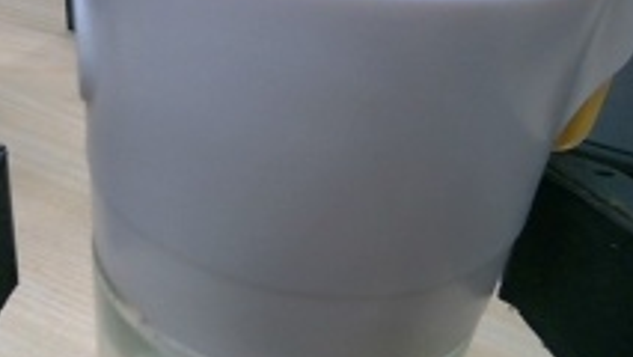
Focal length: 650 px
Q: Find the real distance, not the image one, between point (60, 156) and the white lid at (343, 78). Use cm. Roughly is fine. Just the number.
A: 21
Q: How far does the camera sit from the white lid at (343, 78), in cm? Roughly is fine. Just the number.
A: 6
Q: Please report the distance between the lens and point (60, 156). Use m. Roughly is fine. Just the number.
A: 0.24
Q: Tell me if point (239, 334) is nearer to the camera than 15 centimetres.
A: Yes.
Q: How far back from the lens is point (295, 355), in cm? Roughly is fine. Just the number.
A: 8
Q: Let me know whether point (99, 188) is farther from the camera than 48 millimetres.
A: Yes.
